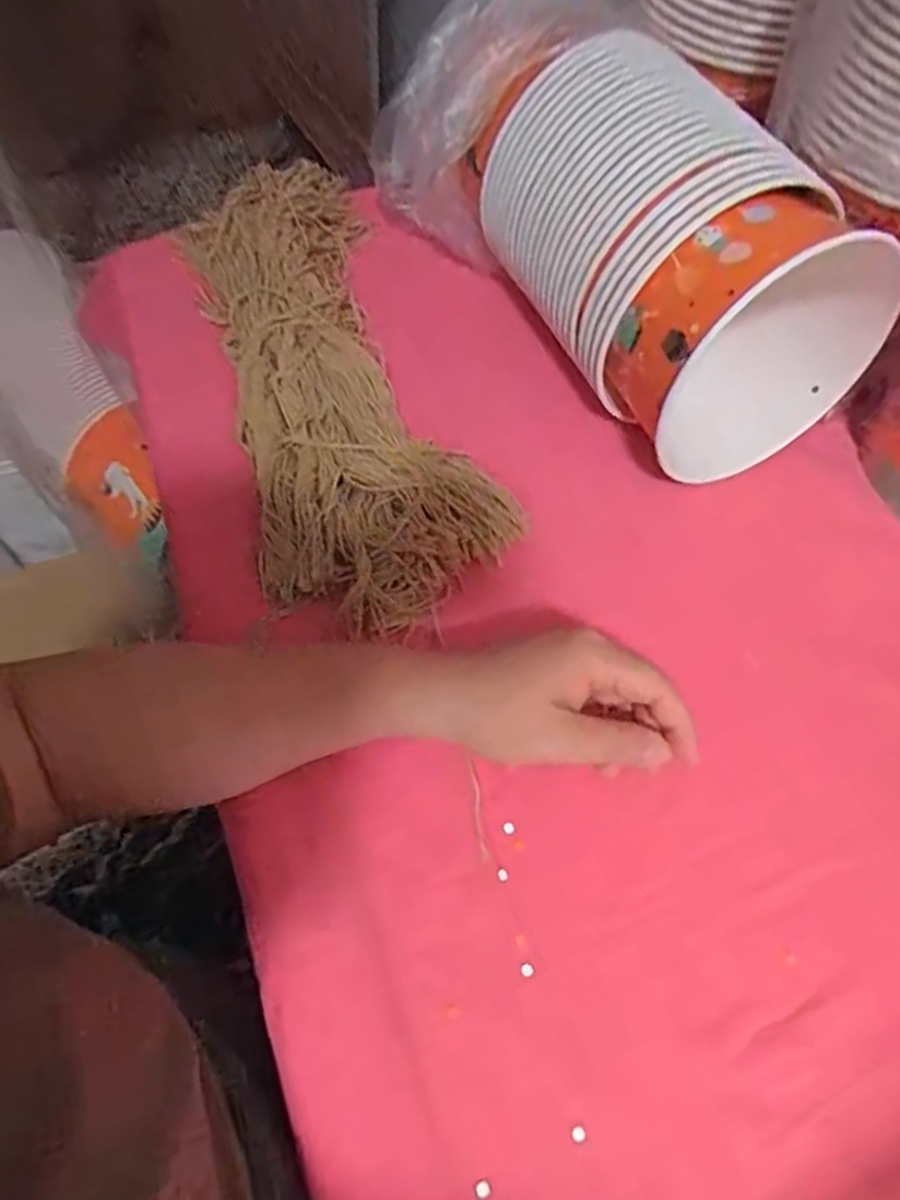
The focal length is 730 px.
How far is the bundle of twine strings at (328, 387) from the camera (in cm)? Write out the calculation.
Endpoints: (210, 211), (429, 615)
Actual size ≈ 30.7 cm
Size in the image = √((429 − 210)² + (615 − 211)²) = 460 px
Depth = focal length × actual size / size in the image = 730 × 30.7 / 460 = 48.7 cm
